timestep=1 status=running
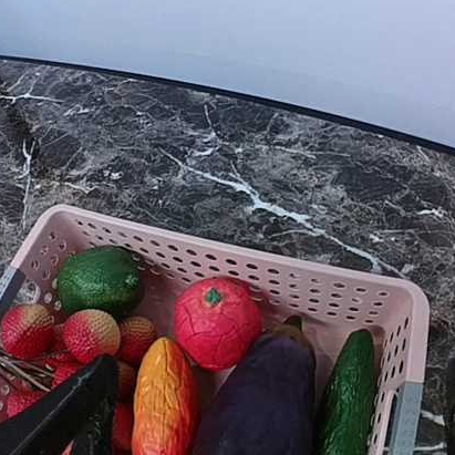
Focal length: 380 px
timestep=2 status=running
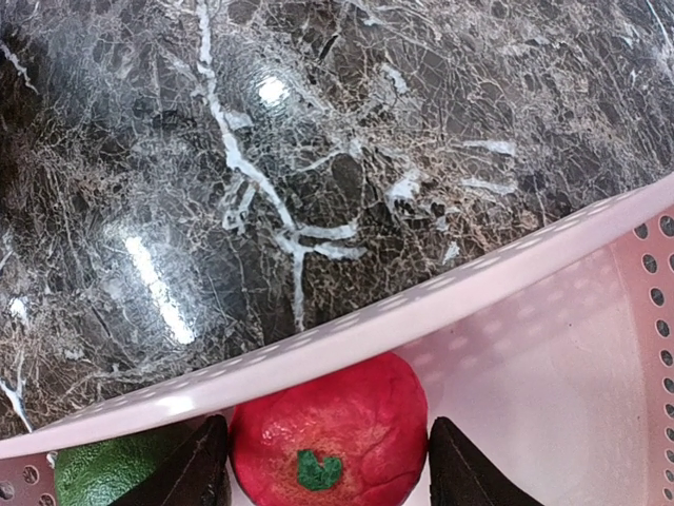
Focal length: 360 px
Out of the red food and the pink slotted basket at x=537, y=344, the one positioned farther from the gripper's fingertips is the pink slotted basket.
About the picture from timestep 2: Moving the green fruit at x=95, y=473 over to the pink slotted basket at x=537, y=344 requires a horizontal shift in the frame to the right.
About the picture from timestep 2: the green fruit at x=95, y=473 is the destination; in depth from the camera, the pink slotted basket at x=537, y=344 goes closer
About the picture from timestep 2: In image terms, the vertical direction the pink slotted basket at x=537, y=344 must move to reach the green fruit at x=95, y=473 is down.
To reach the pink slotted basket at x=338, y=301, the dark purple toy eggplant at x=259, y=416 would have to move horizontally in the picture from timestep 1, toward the right.
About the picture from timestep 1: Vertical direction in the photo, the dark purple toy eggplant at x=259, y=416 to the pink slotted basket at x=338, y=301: up.
